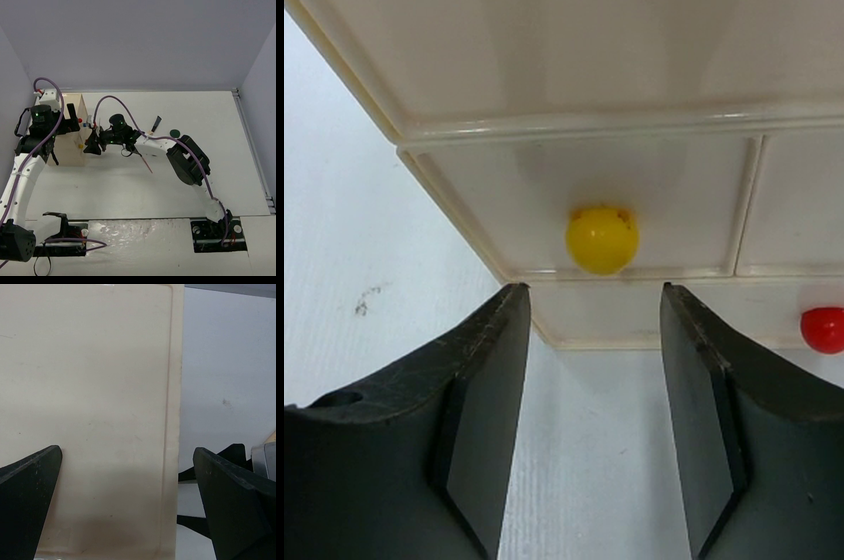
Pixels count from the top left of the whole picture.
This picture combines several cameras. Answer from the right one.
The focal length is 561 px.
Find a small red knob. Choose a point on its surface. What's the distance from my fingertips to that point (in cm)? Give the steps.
Where the fingertips would meet: at (592, 295), depth ≈ 14.9 cm
Small red knob: at (827, 329), depth ≈ 20.1 cm
Ahead = object depth - fingertip depth = 20.1 - 14.9 = 5.2 cm
Right of the fingertips ≈ 8.5 cm
Down from the fingertips ≈ 2.0 cm
Total distance = sqrt(ahead^2 + right^2 + down^2) = sqrt(5.2^2 + 8.5^2 + 2.0^2) = 10.2 cm
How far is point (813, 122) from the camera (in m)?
0.11
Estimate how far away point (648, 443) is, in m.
0.23
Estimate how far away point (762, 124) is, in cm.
10.9
